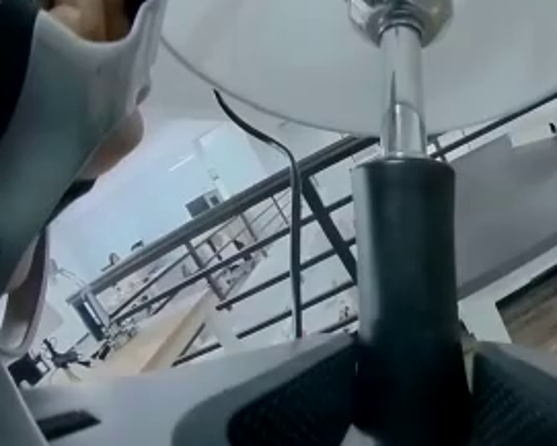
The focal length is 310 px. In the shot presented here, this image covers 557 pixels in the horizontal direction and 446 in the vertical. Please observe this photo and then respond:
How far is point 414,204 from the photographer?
0.086 m

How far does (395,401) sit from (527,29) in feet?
0.552

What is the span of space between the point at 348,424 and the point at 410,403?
2.5 cm

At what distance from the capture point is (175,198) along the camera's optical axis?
5.641 m

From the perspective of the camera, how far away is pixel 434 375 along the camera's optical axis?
84 millimetres

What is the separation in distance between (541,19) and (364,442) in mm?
194

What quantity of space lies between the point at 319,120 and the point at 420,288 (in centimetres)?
11.5

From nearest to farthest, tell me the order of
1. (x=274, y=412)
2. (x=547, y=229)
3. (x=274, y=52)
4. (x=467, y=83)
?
(x=274, y=412)
(x=467, y=83)
(x=274, y=52)
(x=547, y=229)

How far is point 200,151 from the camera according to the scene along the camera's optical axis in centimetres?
563.8

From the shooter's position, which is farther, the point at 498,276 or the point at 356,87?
the point at 498,276

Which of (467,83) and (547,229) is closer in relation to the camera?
(467,83)

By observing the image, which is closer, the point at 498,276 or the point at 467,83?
the point at 467,83

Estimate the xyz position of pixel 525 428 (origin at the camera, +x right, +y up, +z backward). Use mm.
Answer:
(55, -57, -56)

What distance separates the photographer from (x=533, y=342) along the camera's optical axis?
89.0 cm

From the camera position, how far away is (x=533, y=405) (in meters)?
0.053

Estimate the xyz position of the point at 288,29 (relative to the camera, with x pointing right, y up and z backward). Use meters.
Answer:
(-0.001, 0.094, -0.141)

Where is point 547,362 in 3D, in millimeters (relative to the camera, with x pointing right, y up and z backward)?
(66, -42, -60)

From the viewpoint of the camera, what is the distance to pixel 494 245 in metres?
0.423

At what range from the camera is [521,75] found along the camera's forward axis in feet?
0.355

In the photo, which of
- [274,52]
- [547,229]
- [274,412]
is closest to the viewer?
[274,412]

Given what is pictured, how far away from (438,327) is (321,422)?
0.149 ft

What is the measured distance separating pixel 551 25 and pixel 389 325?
153 millimetres

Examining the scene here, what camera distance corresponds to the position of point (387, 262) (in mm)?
89
